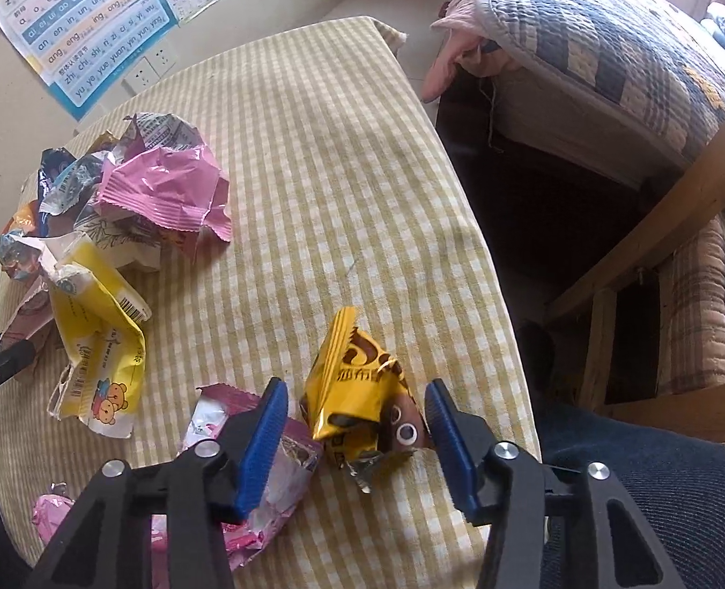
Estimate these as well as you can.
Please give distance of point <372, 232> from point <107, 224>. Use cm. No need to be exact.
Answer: ~15 centimetres
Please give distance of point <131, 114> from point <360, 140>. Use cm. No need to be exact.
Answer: ~30 centimetres
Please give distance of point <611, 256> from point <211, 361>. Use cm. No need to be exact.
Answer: ~47 centimetres
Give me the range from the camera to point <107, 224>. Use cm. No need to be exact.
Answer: ~14 centimetres
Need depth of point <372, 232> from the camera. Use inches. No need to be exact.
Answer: ~7 inches
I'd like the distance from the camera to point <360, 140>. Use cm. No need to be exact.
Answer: ~19 centimetres
